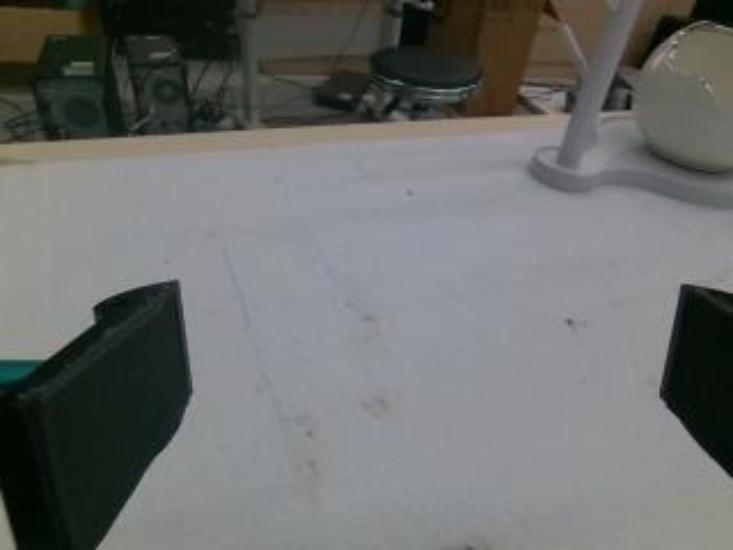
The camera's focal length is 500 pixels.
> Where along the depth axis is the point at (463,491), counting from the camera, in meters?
About 0.194 m.
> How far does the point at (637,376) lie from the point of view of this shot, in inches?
Looks like 9.9 in.
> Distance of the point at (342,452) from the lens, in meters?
It's about 0.202 m away.
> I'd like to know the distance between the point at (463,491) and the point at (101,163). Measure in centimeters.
About 32.9 cm.
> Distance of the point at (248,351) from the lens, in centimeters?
About 23.8 cm.
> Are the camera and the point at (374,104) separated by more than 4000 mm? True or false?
False.
